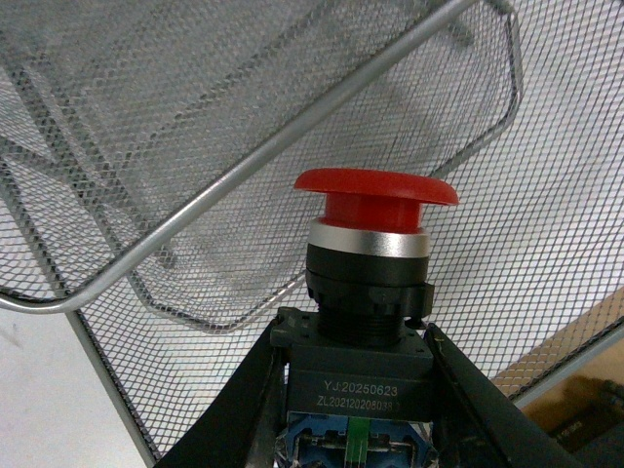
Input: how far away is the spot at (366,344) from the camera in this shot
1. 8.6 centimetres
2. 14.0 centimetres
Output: 1
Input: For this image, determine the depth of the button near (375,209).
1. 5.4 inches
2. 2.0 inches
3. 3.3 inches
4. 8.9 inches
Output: 3
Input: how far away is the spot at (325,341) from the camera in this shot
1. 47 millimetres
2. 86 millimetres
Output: 2
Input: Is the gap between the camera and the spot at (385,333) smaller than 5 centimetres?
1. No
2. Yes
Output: 1
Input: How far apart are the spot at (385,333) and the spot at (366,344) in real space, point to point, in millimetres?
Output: 5 millimetres
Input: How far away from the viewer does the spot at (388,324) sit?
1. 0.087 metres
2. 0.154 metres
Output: 1
